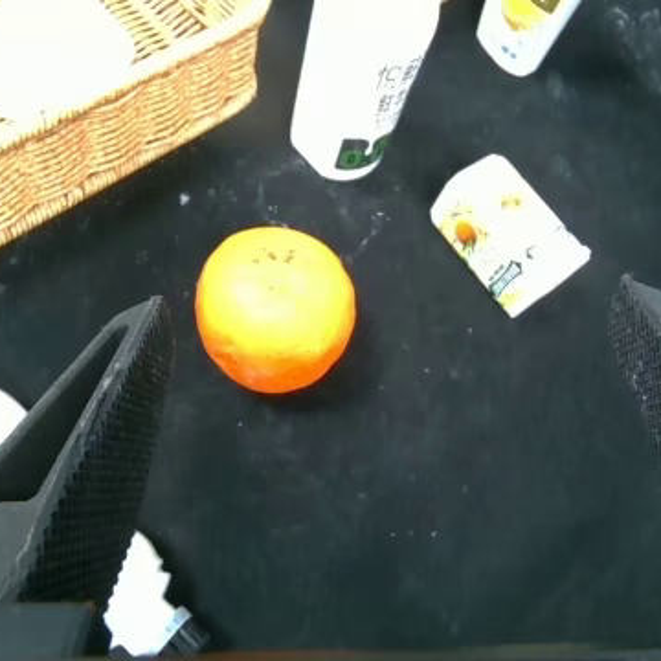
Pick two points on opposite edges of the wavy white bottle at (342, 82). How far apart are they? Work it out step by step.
True size ≈ 5.6 cm
Edges: (302, 75), (407, 94)
Apparent size = √((407 - 302)² + (94 - 75)²) = 107 px
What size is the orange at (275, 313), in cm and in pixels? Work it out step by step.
True size ≈ 7.1 cm
Edges: (275, 228), (275, 392)
Apparent size = 392 - 228 = 164 px
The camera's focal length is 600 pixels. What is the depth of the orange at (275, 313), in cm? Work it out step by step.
Depth = focal length × true size / apparent size = 600 × 7.1 / 164 = 26.0 cm
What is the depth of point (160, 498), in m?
0.267
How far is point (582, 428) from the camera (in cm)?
32.4
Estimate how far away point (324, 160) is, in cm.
34.1
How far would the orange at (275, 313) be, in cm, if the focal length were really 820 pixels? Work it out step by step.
Depth = focal length × true size / apparent size = 820 × 7.1 / 164 = 35.5 cm
